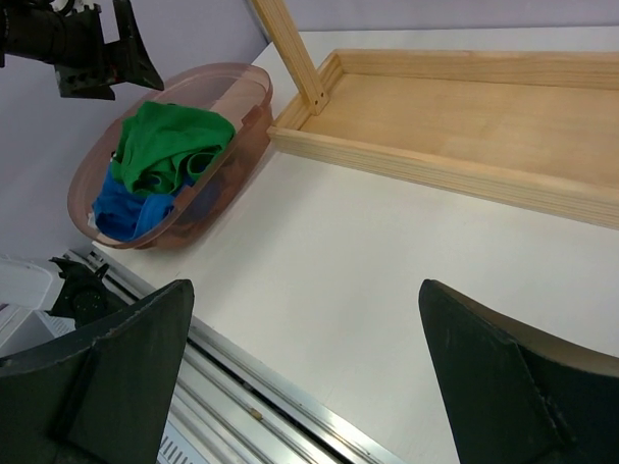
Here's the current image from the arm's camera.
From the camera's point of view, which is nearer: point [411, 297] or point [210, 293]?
point [411, 297]

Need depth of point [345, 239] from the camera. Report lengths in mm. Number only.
580

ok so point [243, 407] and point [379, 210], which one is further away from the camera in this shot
point [379, 210]

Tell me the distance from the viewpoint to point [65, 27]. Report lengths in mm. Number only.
448

